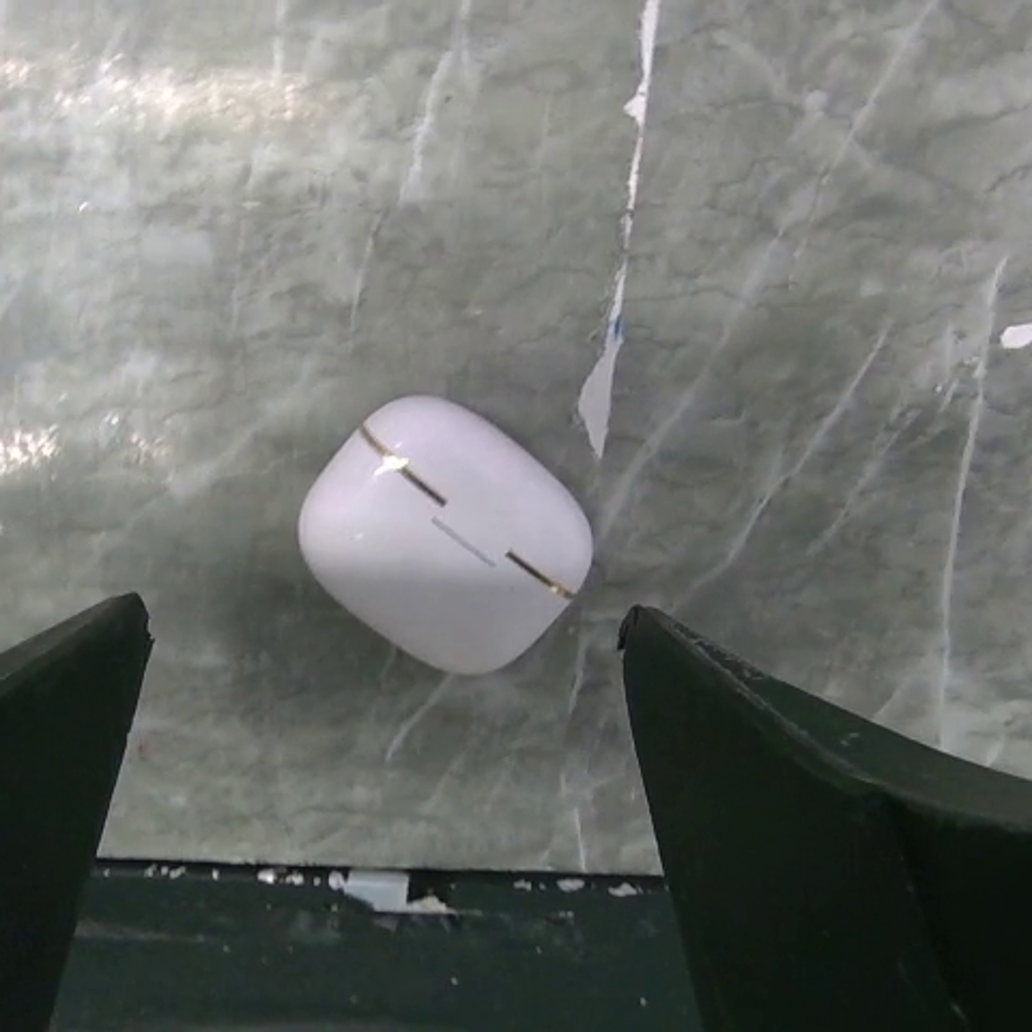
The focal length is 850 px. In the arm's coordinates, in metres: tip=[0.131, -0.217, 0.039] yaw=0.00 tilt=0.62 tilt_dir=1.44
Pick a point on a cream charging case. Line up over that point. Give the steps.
Cream charging case: at (446, 538)
Where the gripper would land: (380, 601)
Offset right in the picture ≈ 0.012 m
Offset up in the picture ≈ 0.013 m
Picture right, in the arm's axes = (cos(yaw), sin(yaw)) = (cos(0.00), sin(0.00)) = (1.000, 0.000)
Picture up, in the arm's axes = (-sin(yaw), cos(yaw)) = (0.000, 1.000)
Move = offset right · picture right + offset up · picture up = 0.012 · (1.000, 0.000) + 0.013 · (0.000, 1.000) = (0.012, 0.013) m
Goal = tip + move = (0.131, -0.217) + (0.012, 0.013) = (0.143, -0.204) m
Length of the move = √(0.012² + 0.013²) = 0.018 m
Already lined up (within 0.02 m)? 0.018 < 0.02, so yes
